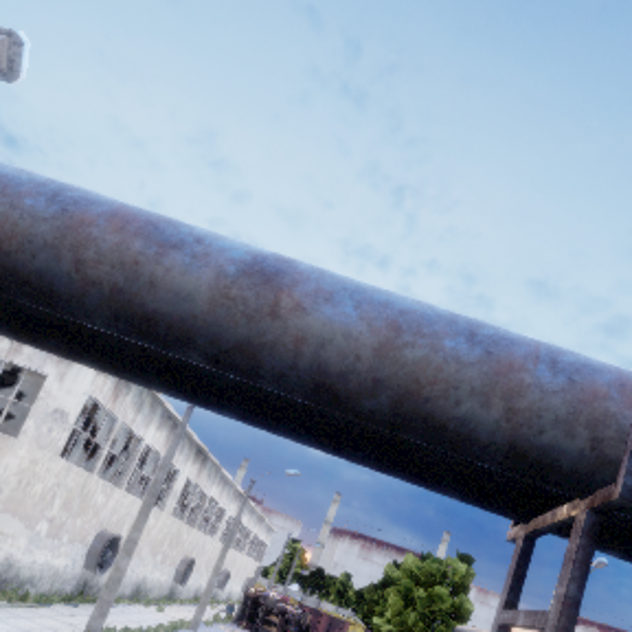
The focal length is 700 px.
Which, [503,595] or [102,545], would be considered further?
[102,545]

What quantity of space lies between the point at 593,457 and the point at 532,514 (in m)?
1.06

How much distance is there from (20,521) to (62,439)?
317 cm

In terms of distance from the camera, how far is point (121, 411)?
99.0 ft

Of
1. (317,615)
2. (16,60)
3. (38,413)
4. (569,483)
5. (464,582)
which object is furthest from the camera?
(317,615)

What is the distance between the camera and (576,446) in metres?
2.65

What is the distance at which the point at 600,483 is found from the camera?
2.68 m

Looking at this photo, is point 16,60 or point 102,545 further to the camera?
point 102,545

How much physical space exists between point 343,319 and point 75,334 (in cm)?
184

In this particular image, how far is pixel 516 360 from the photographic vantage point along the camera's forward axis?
2749 millimetres

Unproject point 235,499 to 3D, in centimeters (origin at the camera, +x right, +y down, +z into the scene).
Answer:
(-697, 1629, 6014)

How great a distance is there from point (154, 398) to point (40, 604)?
416 inches

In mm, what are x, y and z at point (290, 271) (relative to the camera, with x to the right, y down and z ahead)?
(-101, -168, 2964)

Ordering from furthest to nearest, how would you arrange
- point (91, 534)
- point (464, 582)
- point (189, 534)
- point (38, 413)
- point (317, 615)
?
point (317, 615)
point (189, 534)
point (464, 582)
point (91, 534)
point (38, 413)

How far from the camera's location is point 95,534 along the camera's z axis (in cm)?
3141

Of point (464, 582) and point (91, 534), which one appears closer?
point (91, 534)

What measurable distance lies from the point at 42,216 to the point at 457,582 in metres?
40.3

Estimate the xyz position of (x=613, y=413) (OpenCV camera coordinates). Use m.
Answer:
(1.14, 0.39, 2.64)

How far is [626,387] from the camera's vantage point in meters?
2.71

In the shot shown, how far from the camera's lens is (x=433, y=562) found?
128 ft

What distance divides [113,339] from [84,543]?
29.9 m

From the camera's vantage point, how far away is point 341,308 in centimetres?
285

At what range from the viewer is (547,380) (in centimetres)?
271
